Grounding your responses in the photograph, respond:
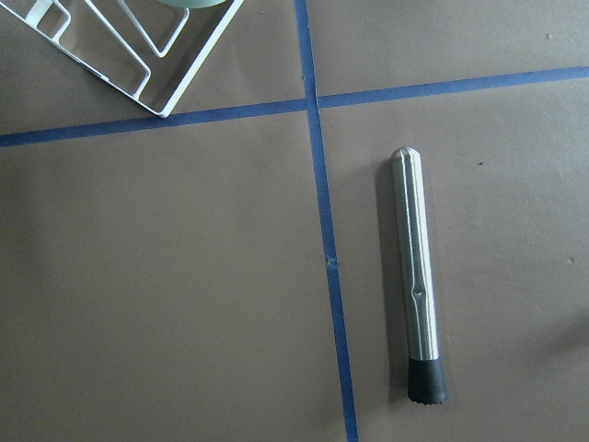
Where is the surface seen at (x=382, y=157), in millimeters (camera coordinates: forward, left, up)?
(360, -73, 55)

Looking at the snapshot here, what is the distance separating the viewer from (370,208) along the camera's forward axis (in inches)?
14.20

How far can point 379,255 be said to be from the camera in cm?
36.2

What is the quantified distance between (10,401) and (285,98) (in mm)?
342

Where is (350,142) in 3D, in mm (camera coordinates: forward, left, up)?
(359, -46, 68)

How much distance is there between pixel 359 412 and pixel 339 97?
26.7cm

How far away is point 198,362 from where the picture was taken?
36.0 centimetres

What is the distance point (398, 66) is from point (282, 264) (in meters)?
0.192

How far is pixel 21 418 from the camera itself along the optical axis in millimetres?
357

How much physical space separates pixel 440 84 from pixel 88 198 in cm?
30.8

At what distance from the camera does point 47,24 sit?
0.345 m

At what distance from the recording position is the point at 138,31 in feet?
1.140

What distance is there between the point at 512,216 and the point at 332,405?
222 millimetres

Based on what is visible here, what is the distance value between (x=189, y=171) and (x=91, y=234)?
0.314 feet

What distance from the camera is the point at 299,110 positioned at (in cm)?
35.6

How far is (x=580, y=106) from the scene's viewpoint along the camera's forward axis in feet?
1.191

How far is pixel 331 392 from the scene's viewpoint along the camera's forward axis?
1.197ft

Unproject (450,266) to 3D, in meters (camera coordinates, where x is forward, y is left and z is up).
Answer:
(0.365, -0.132, -0.037)
